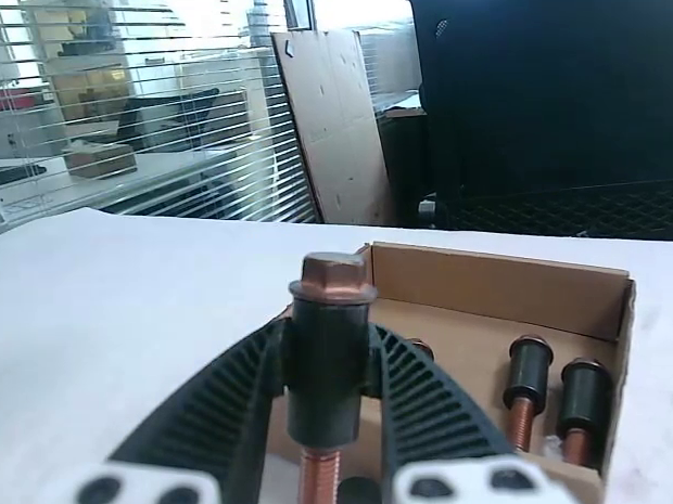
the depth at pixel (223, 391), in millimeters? 98 mm
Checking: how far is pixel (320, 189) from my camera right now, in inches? 41.1 in
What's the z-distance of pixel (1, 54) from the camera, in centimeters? 77.4 cm
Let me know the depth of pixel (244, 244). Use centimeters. 51.7 cm
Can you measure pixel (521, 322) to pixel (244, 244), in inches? 12.3 in
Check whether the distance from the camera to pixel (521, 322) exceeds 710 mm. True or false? false
